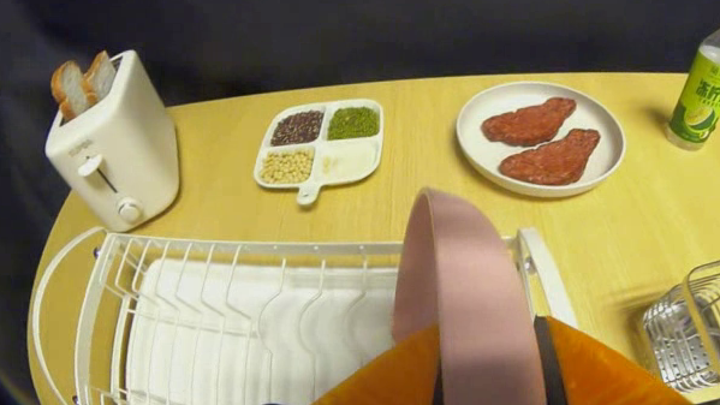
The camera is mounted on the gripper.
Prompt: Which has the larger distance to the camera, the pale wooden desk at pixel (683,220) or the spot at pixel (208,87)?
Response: The spot at pixel (208,87) lies farther out.

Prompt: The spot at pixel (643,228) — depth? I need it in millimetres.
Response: Maybe 310 millimetres.

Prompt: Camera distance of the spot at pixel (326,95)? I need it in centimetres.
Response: That's 54.5 centimetres.

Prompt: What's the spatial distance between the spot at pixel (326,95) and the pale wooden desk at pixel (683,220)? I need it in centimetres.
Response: Just about 49.1 centimetres.

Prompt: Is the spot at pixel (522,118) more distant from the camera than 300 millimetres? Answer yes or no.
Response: Yes.

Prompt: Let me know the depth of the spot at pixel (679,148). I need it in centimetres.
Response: Roughly 36.2 centimetres.

